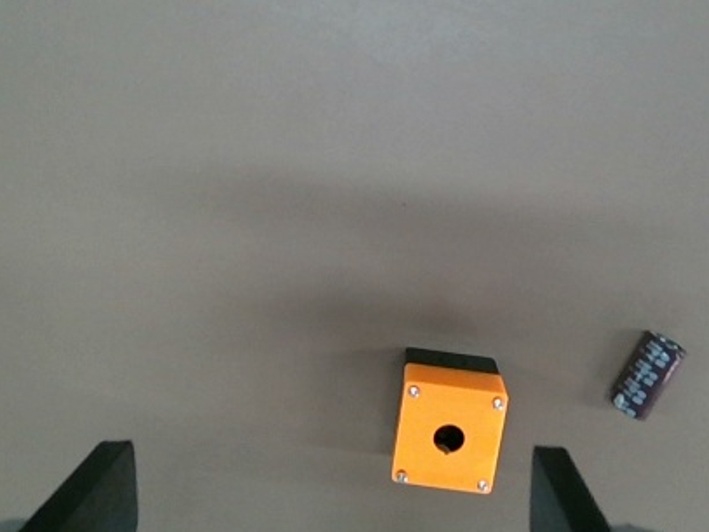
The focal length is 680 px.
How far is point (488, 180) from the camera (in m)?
0.495
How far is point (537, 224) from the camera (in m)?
0.501
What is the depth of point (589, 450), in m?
0.537
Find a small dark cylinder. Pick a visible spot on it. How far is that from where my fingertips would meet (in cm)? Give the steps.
Where the fingertips would meet: at (339, 463), depth ~ 16.4 cm
Small dark cylinder: at (647, 375), depth ~ 49.8 cm
Ahead = object depth - fingertip depth = 49.8 - 16.4 = 33.4 cm
Right of the fingertips ~ 20.6 cm
Down from the fingertips ~ 5.8 cm
Distance = sqrt(ahead**2 + right**2 + down**2) = sqrt(33.4**2 + 20.6**2 + 5.8**2) = 39.7 cm
